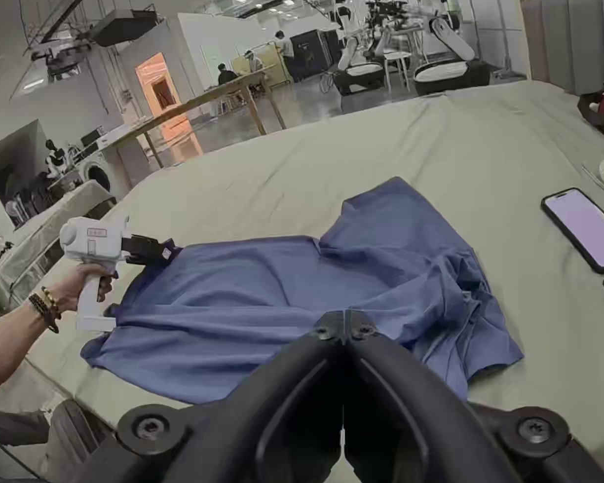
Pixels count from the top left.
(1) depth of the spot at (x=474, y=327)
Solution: ~233 mm.
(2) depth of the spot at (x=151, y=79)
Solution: ~6152 mm.
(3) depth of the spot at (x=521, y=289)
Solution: ~246 mm.
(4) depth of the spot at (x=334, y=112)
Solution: ~3012 mm.
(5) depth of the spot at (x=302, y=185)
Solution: ~631 mm.
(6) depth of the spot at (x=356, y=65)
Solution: ~3262 mm.
